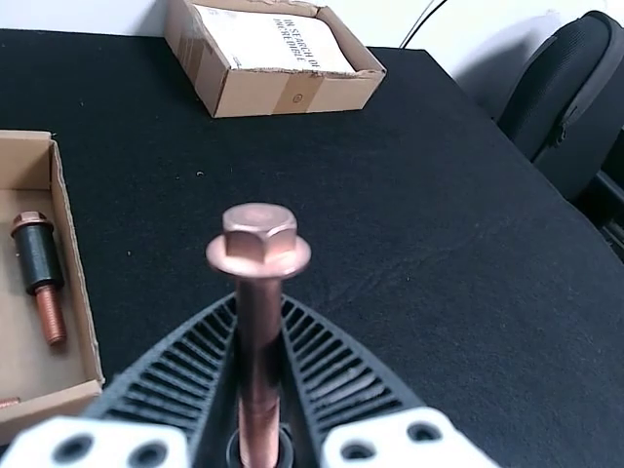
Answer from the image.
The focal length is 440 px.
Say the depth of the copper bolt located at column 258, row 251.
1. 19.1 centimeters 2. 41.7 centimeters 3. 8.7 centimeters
3. 8.7 centimeters
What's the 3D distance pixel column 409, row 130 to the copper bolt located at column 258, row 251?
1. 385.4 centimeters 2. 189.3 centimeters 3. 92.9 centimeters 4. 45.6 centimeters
4. 45.6 centimeters
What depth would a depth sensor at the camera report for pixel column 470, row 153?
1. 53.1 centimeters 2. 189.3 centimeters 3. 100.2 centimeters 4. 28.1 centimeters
1. 53.1 centimeters
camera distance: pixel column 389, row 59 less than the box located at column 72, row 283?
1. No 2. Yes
1. No
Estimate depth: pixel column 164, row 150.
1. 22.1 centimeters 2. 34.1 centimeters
2. 34.1 centimeters
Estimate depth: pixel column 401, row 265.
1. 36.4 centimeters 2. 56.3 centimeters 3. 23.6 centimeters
1. 36.4 centimeters
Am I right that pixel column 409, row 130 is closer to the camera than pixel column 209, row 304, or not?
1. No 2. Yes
1. No
